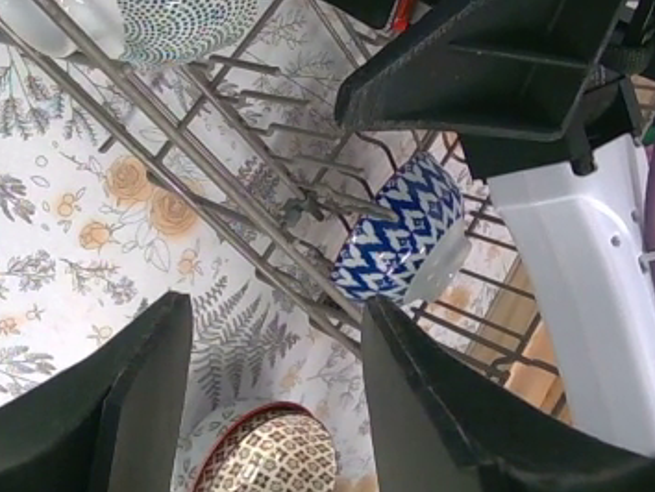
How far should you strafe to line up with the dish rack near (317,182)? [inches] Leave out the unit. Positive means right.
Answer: 0.9
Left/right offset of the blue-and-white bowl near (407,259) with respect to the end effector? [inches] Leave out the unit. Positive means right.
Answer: 3.0
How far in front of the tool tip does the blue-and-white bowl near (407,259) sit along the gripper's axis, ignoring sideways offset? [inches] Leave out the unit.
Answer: 7.0
